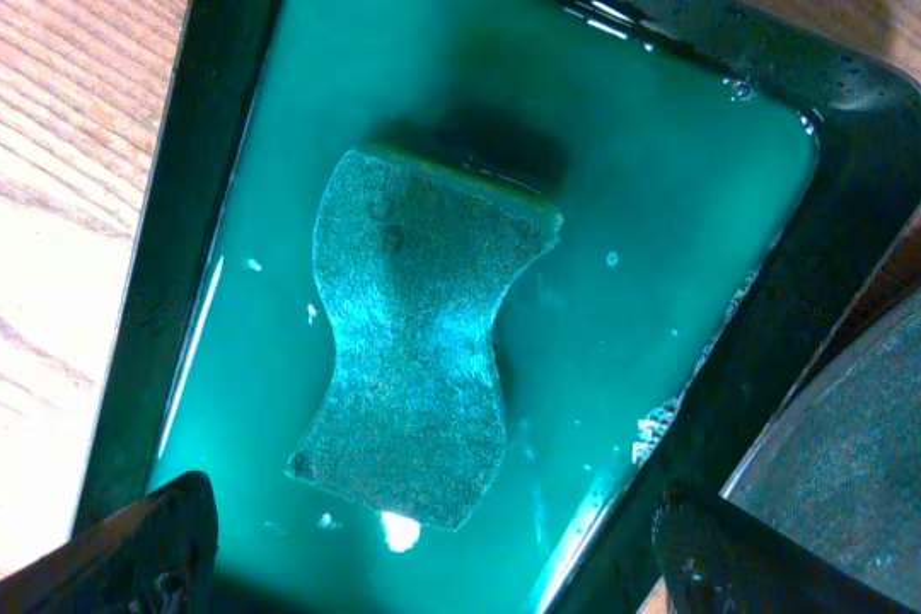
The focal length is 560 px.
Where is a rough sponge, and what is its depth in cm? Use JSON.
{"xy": [434, 232], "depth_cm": 15.9}
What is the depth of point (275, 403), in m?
0.212
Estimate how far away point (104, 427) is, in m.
0.179
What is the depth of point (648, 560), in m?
0.184
